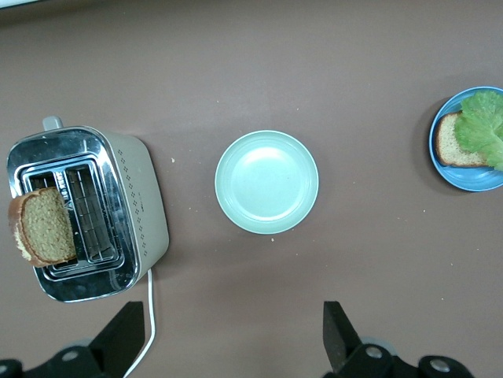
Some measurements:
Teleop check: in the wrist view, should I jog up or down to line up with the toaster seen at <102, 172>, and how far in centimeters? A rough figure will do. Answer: The toaster is 7cm up.
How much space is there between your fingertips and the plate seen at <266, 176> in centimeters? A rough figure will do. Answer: Distance is 45cm.
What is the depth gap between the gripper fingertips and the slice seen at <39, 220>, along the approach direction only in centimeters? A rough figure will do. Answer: Looks like 24cm.
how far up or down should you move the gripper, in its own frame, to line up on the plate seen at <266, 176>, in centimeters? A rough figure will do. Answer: The gripper's vertical error to the plate seen at <266, 176>, expressed in its own frame, is 5cm up.
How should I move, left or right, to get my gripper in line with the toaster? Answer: The answer is left.
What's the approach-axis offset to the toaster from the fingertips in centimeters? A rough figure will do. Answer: 26cm.
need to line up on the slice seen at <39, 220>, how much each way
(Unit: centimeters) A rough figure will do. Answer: Move 28cm left and 0cm up to align with the slice seen at <39, 220>.
